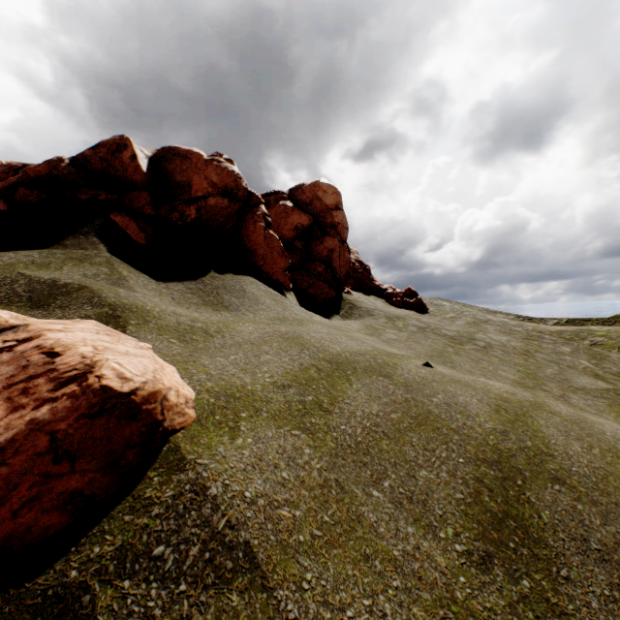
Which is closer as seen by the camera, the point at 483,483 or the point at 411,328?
the point at 483,483

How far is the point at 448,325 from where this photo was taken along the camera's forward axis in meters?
19.1

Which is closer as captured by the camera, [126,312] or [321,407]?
[321,407]

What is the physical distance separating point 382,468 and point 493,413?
12.5 ft

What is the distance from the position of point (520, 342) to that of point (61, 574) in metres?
21.8

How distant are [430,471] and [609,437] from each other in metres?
5.72

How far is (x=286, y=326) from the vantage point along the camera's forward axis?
28.5 feet

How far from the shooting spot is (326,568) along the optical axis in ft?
9.70

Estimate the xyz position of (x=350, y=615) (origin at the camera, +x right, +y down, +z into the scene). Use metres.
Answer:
(0.35, 2.66, 2.69)

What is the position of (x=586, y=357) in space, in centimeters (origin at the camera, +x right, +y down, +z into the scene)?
(1574, 273, 1764)

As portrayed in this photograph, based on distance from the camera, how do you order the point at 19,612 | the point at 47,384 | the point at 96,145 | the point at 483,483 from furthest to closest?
the point at 96,145 > the point at 483,483 > the point at 47,384 > the point at 19,612

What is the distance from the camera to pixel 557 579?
152 inches

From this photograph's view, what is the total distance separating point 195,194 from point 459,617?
1336 cm

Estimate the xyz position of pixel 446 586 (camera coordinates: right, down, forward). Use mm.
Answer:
(1466, 2978, 3338)

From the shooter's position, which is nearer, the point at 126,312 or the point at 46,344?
the point at 46,344

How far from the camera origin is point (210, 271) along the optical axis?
10.7m

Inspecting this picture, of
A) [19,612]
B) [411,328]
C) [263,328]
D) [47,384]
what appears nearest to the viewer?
[19,612]

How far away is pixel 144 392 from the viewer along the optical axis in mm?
3357

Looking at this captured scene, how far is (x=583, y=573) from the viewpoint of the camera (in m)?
4.02

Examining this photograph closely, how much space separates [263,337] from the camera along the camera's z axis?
7391 millimetres

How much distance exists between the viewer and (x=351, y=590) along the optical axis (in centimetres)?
289

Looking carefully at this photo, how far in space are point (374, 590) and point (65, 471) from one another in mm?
3112

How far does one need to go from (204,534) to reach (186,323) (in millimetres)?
4898
